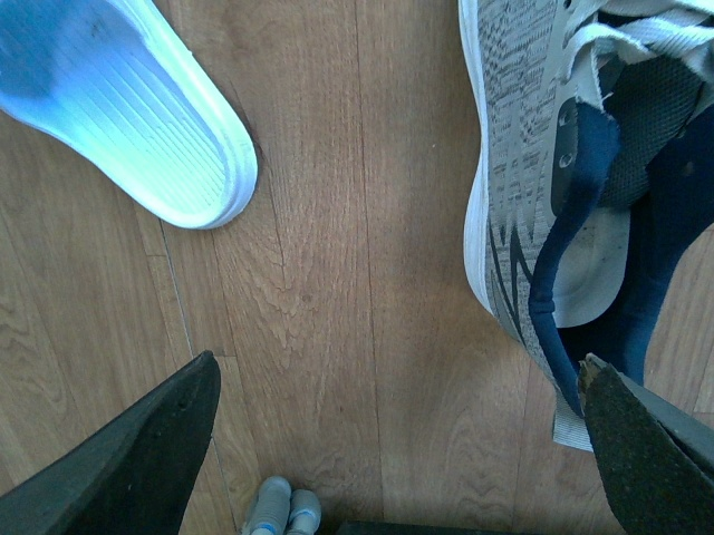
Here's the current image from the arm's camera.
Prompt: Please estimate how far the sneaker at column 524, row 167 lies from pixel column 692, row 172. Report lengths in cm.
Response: 5.3 centimeters.

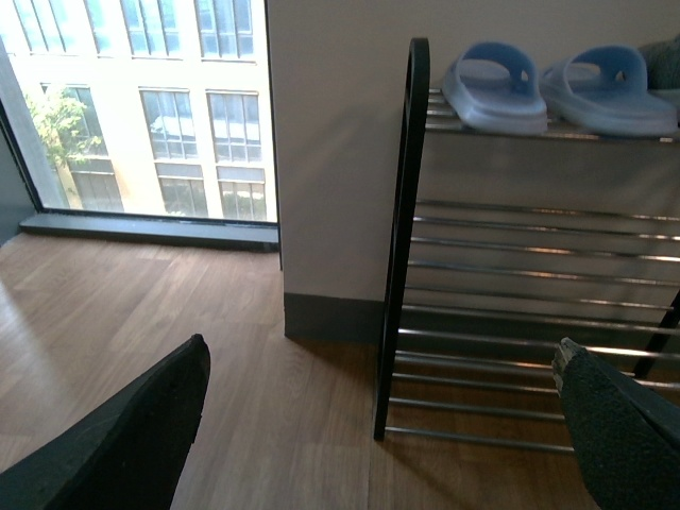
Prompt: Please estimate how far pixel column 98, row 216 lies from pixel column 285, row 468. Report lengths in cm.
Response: 103.7 centimeters.

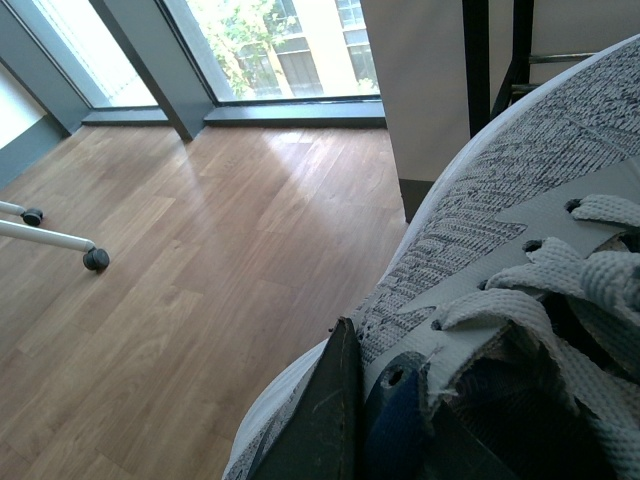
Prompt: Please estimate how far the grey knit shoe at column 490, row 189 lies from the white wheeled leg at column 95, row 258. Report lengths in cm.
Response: 123.1 centimeters.

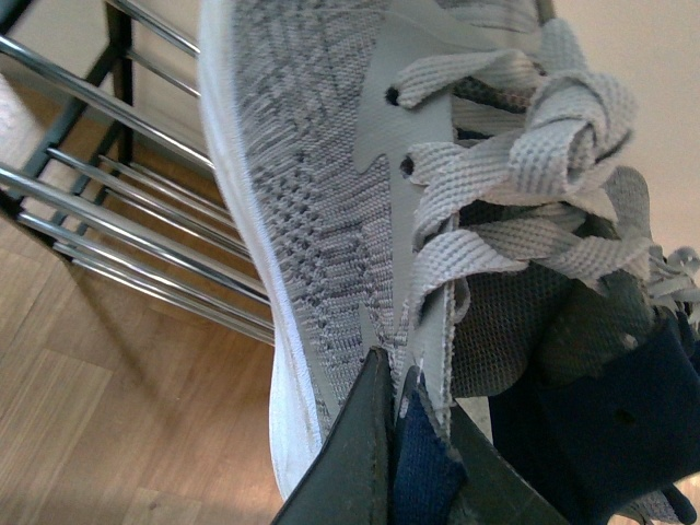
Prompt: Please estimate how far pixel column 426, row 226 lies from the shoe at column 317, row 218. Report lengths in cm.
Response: 4.1 centimeters.

